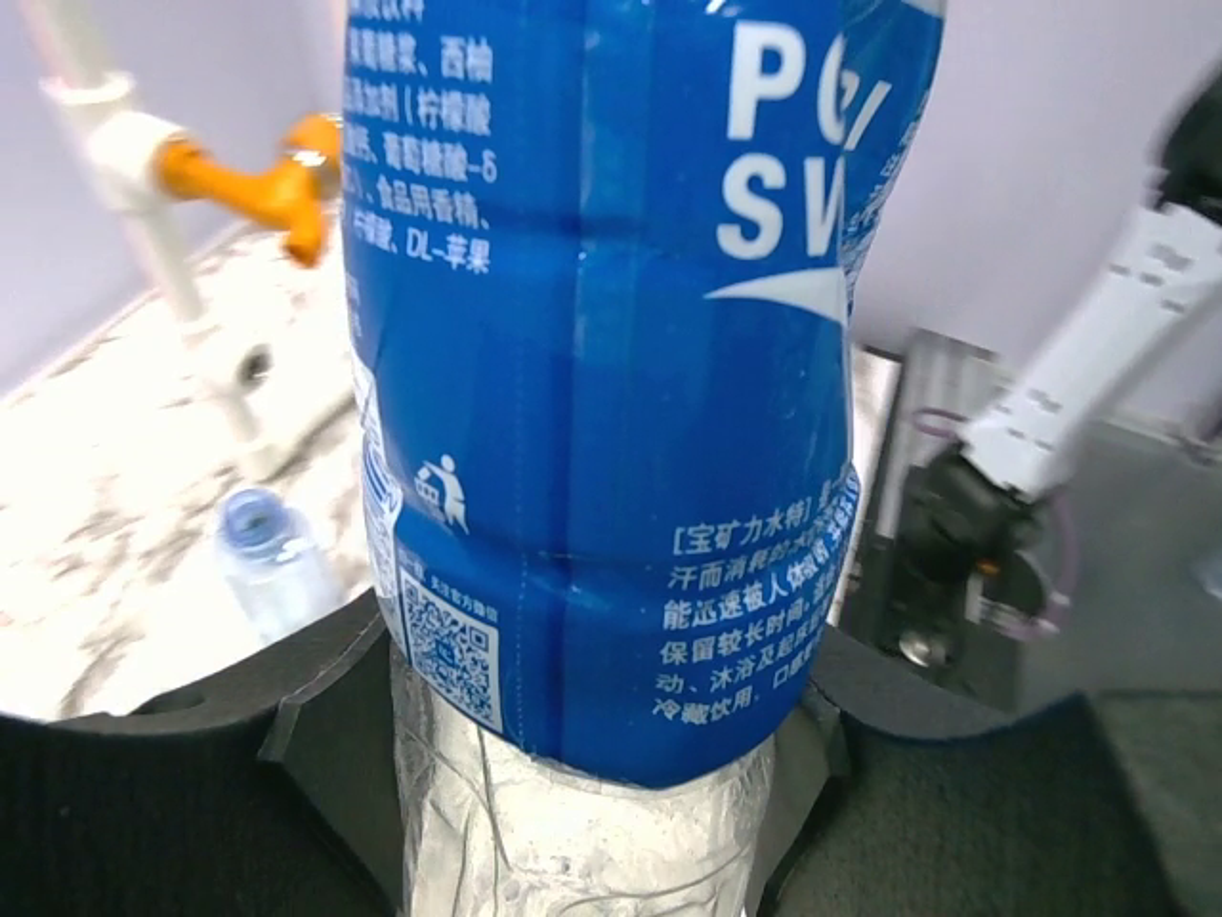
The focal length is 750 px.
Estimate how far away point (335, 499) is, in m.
0.614
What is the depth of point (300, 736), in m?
0.072
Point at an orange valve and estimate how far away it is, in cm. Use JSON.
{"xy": [281, 199], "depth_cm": 36.6}
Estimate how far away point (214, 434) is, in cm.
64.1
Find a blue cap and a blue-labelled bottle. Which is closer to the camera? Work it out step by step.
Blue cap: at (256, 524), depth ~ 39.5 cm
Blue-labelled bottle: at (596, 190), depth ~ 5.4 cm
Compare the depths: 5.4 < 39.5
Closer: blue-labelled bottle
